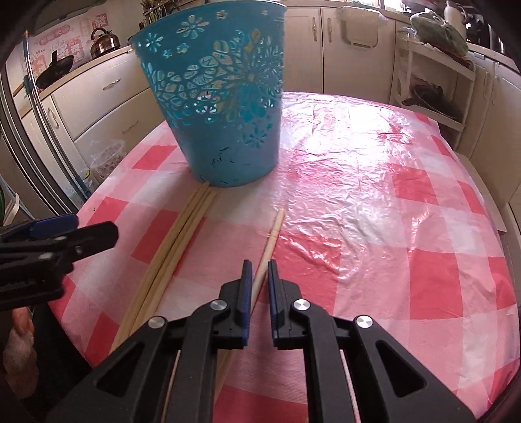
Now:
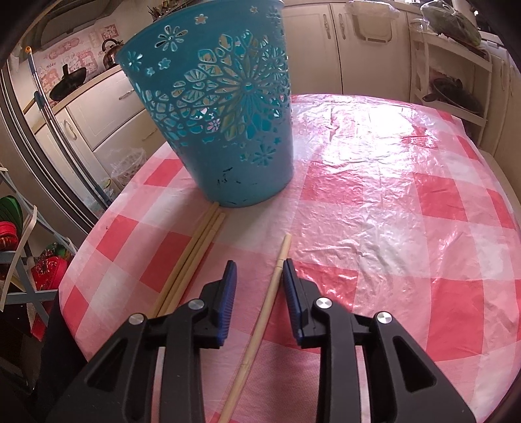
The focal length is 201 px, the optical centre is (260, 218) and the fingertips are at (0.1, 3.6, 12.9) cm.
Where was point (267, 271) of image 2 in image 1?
[260, 240]
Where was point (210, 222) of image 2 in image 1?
[201, 200]
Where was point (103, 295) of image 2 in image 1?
[92, 274]
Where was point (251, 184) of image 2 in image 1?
[243, 164]
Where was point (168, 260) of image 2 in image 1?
[160, 235]
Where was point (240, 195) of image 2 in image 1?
[232, 174]
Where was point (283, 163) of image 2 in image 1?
[272, 148]
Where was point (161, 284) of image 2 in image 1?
[151, 256]
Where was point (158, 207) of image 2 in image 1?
[148, 188]
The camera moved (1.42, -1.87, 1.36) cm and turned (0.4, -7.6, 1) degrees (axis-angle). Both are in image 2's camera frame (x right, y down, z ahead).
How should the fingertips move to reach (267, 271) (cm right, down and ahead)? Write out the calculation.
Match in image 1: (260, 240)
Lens distortion: small
Corrected for the turn = (260, 240) rotated by (-0.4, 7.6, -1) degrees = (287, 241)
Disparity in y = 241 - 271 = -30 px
Pixels from centre = 241 - 218 = 23 px
Depth = (focal length * move down - pixels from centre * move ahead) / disparity = (201 * (-1.87) - 23 * 1.36) / (-30) = (-375.87 - 31.28) / (-30) = -407.15 / (-30) = 13.6 cm
Right of the camera = (x - centre x) * depth / focal length = (267 - 260) * 13.6 / 201 = 0.5 cm
Down from the camera = (y - centre y) * depth / focal length = (271 - 218) * 13.6 / 201 = 3.6 cm
Offset = (right, down, depth) - fingertips = (0.5, 3.6, 13.6) - (0.1, 3.6, 12.9) = (0.4, 0.0, 0.7) cm
Is that point where the fingertips would close? maybe
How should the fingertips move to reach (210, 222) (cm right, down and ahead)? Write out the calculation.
Match in image 1: (201, 200)
Lens distortion: small
Corrected for the turn = (201, 200) rotated by (-0.4, 7.6, -1) degrees = (229, 203)
Disparity in x = 229 - 210 = 19 px
Pixels from centre = 229 - 260 = -31 px
Depth = (focal length * move right - pixels from centre * move ahead) / disparity = (201 * 1.42 - (-31) * 1.36) / 19 = (285.42 - (-42.16)) / 19 = 327.58 / 19 = 17.2 cm
Right of the camera = (x - centre x) * depth / focal length = (210 - 260) * 17.2 / 201 = -4.3 cm
Down from the camera = (y - centre y) * depth / focal length = (222 - 218) * 17.2 / 201 = 0.3 cm
Offset = (right, down, depth) - fingertips = (-4.3, 0.3, 17.2) - (0.1, 3.6, 12.9) = (-4.4, -3.3, 4.3) cm
Is that point where the fingertips would close? no
